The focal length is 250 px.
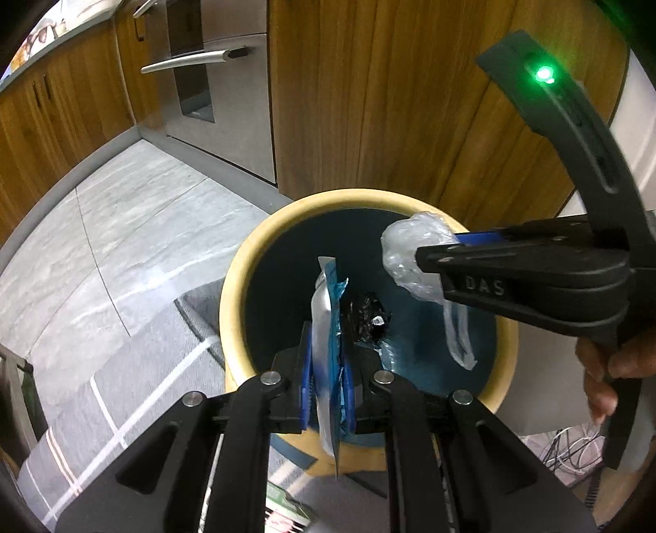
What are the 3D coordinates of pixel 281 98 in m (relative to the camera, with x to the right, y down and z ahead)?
(-0.068, -0.269, 0.328)

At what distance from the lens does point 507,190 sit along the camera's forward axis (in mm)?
218

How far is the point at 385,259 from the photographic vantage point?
0.189 metres

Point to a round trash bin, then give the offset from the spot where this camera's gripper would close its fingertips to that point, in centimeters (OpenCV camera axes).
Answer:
[242, 287], offset (-6.5, -2.0, 6.2)

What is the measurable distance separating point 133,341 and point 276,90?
39.2 centimetres

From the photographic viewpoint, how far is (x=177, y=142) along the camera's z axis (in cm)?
68.8

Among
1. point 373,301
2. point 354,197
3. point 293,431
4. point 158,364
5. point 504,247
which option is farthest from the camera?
point 373,301

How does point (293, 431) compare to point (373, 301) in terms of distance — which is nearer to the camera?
point (293, 431)

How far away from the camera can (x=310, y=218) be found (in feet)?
0.828

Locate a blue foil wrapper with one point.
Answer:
(328, 312)

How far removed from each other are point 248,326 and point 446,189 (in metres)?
0.268

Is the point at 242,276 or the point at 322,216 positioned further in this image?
the point at 322,216

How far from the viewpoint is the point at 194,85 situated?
419mm

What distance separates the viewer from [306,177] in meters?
0.425

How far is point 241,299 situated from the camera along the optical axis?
0.188 meters

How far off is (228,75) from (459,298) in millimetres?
516

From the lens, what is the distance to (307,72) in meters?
0.269

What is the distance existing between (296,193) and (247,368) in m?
0.384

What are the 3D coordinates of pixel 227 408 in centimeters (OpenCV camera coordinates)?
(-3.1, 4.4, 6.6)
